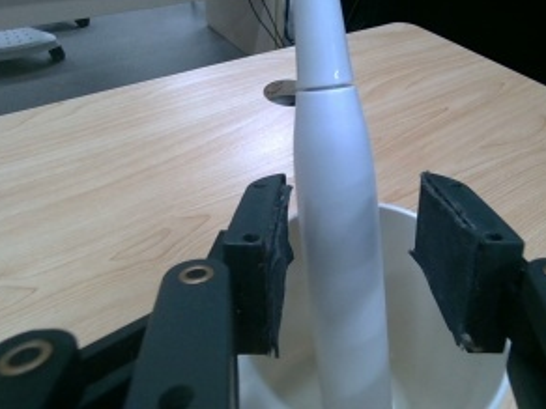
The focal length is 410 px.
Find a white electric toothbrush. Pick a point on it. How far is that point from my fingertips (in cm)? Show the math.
Where the fingertips would meet: at (345, 211), depth ~ 11.4 cm
White electric toothbrush: at (333, 161), depth ~ 9.5 cm
Forward = object depth - fingertip depth = 9.5 - 11.4 = -1.9 cm
Right of the fingertips ~ -0.4 cm
Down from the fingertips ~ -1.3 cm
Total distance = sqrt(forward**2 + right**2 + down**2) = sqrt((-1.9)**2 + (-0.4)**2 + (-1.3)**2) = 2.3 cm
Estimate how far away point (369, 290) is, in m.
0.104
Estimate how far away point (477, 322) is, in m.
0.077
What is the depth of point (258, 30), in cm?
161.9
